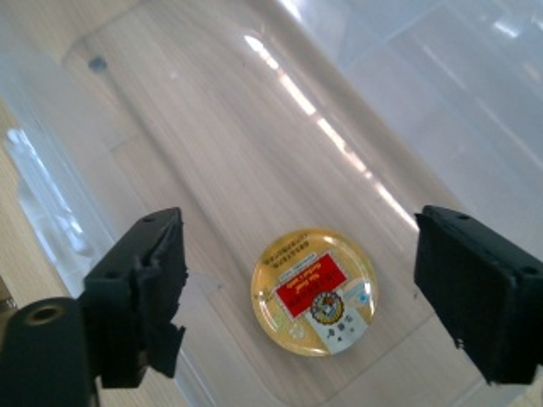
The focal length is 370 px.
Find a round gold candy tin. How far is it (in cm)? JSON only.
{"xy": [313, 289], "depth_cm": 20.2}
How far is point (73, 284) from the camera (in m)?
0.18
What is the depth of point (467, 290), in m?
0.08
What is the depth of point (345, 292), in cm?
20.0
